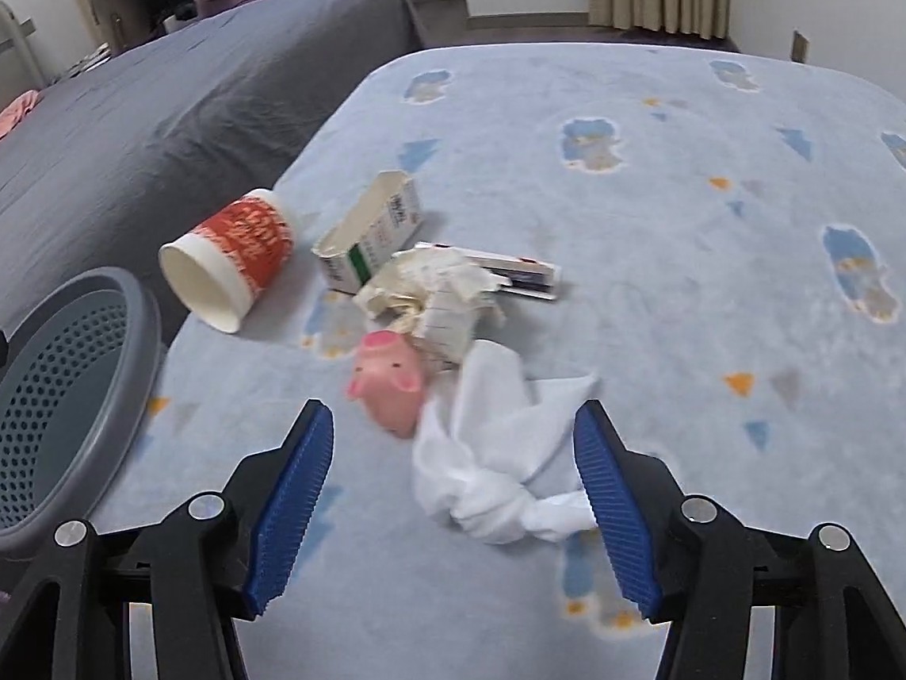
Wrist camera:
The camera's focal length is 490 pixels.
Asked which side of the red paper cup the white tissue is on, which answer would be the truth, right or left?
right
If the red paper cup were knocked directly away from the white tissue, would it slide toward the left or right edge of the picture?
left
